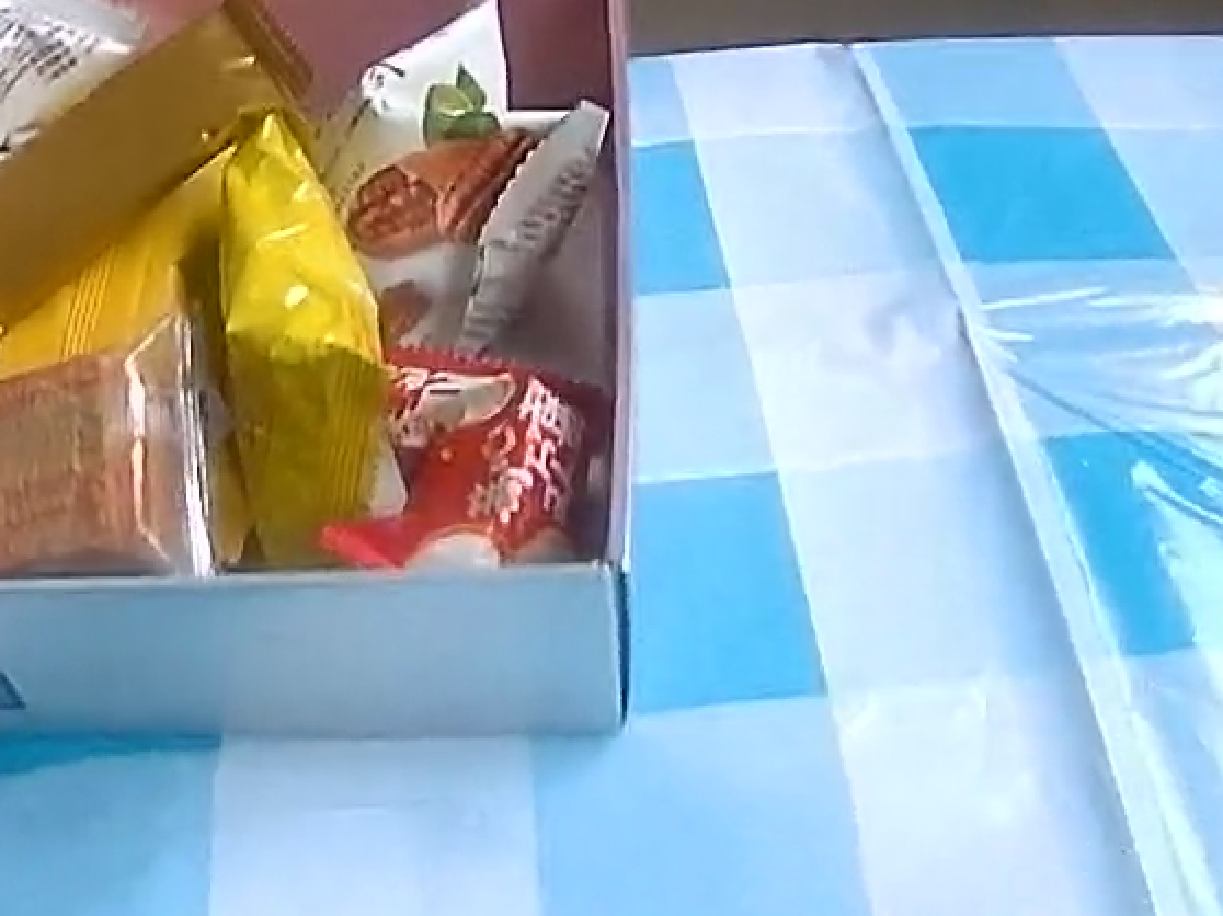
Width across the yellow packet located at column 303, row 327, please.
1.1 in
depth from camera for the pink box located at column 292, row 654
10.9 in
